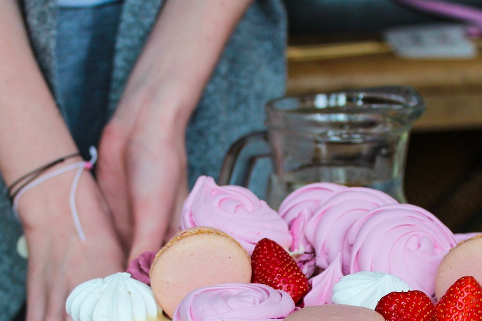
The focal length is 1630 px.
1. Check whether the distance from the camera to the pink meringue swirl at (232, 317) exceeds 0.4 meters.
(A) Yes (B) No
A
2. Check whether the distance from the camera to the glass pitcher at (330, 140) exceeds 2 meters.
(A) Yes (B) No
B
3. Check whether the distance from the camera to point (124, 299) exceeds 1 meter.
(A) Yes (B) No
B
